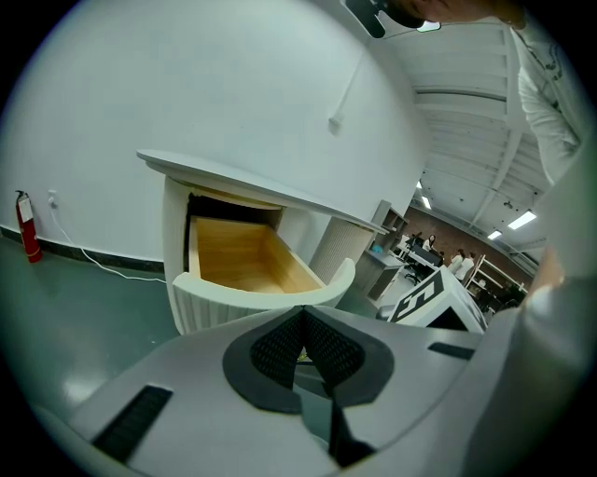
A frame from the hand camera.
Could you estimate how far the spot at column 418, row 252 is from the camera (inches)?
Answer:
About 121.2 inches.
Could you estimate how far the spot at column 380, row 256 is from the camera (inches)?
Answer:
The depth is 59.6 inches.
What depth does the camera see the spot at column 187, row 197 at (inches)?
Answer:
9.8 inches from the camera.
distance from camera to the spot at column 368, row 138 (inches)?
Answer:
38.9 inches, roughly.
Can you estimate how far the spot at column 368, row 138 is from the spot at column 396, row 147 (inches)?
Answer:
Around 20.9 inches, point to point.
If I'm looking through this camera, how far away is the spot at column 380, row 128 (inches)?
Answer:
About 38.8 inches from the camera.
